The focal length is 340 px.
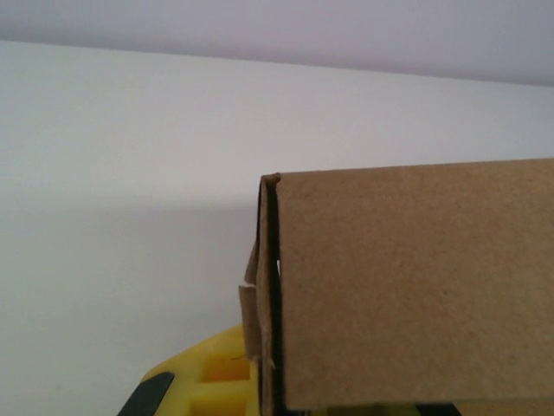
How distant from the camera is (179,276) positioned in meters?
0.249

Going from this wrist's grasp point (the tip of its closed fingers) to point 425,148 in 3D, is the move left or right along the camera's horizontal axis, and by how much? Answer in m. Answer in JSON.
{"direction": "right", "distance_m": 0.191}

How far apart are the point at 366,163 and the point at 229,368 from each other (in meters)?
0.345

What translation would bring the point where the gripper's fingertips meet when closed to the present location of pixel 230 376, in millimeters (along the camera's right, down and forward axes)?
(-11, 2, -19)

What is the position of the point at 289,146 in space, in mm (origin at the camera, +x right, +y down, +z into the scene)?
(17, -68, 380)

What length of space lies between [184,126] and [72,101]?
0.403ft

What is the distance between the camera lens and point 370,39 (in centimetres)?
55.0

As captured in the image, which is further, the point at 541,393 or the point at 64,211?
the point at 64,211

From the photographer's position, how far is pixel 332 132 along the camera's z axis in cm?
41.7

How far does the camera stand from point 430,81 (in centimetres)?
57.9

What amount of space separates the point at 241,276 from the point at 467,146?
37.0 cm

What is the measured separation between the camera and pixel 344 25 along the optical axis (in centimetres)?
53.0

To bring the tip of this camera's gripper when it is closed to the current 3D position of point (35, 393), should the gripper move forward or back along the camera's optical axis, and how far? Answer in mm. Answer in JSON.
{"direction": "forward", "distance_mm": 93}

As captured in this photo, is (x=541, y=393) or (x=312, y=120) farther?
(x=312, y=120)

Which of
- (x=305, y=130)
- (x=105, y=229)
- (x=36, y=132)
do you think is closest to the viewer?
(x=105, y=229)

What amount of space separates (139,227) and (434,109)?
45.5 cm

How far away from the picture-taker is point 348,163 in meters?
0.380

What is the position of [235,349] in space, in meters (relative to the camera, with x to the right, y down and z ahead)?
(-0.008, 0.030, 0.073)

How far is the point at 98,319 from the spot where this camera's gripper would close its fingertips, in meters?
0.174

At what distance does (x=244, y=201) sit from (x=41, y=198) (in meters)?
0.166

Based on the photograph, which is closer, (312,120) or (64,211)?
(64,211)

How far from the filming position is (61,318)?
0.214 meters

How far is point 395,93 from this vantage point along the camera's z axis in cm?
52.4

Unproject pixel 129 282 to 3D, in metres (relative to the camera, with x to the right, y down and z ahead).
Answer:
(-0.102, 0.053, 0.238)

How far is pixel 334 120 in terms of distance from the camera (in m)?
0.436

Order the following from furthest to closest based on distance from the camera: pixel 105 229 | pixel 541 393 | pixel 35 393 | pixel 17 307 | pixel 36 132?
pixel 36 132
pixel 105 229
pixel 17 307
pixel 35 393
pixel 541 393

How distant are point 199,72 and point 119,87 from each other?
107 mm
